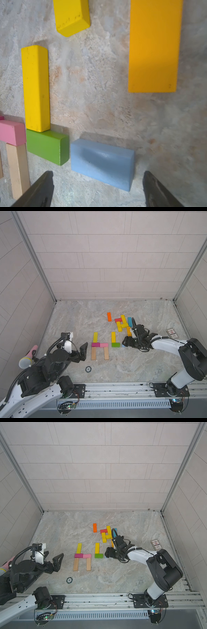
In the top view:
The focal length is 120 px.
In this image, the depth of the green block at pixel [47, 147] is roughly 13 cm.
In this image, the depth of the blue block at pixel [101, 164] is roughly 10 cm.
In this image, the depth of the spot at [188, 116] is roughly 9 cm.
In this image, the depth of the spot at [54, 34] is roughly 13 cm.
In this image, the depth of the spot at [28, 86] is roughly 14 cm.
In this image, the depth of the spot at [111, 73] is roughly 11 cm.
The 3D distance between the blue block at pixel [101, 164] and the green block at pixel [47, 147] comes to 7 cm.
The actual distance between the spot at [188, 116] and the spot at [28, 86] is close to 16 cm.
